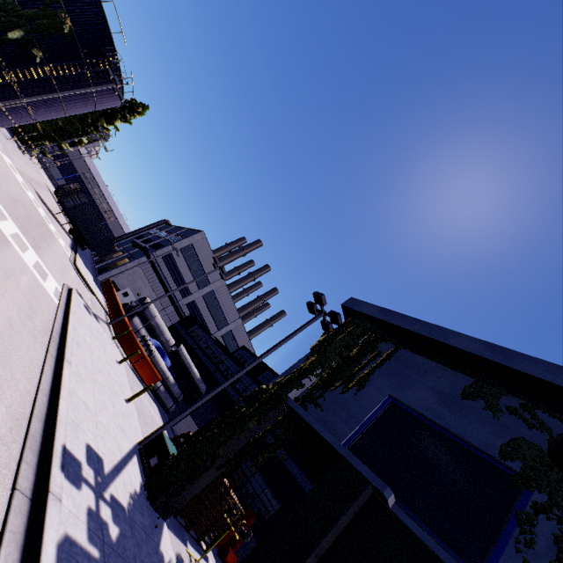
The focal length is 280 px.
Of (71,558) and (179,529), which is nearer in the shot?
(71,558)

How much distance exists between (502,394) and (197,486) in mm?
9975

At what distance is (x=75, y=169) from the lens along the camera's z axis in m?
68.6

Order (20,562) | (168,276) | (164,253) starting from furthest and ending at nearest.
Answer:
(168,276)
(164,253)
(20,562)

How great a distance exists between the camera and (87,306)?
16.9 meters

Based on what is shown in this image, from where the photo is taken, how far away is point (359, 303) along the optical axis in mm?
13055

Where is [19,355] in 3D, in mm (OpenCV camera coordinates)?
(-6166, 1751, 6633)

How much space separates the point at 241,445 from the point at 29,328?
7.44 m

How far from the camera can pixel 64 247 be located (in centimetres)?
2434

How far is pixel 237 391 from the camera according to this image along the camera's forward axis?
24.6 m

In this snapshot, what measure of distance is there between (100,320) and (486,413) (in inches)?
862

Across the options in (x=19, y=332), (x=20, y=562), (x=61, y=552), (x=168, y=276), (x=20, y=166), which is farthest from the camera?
(x=168, y=276)

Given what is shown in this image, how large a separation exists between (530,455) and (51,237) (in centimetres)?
2781

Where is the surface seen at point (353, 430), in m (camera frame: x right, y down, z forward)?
(2.29, 4.75, 8.98)

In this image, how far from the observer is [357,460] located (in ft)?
25.2

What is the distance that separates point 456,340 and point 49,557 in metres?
10.8

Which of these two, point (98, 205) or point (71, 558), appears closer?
point (71, 558)

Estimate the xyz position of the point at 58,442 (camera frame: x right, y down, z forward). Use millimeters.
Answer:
(-4317, 3125, 5449)

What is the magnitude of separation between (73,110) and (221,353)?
3110cm

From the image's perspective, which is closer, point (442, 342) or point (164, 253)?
point (442, 342)

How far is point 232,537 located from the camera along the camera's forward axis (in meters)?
14.4

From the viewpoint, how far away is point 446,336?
32.1 ft

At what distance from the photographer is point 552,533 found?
5816 millimetres
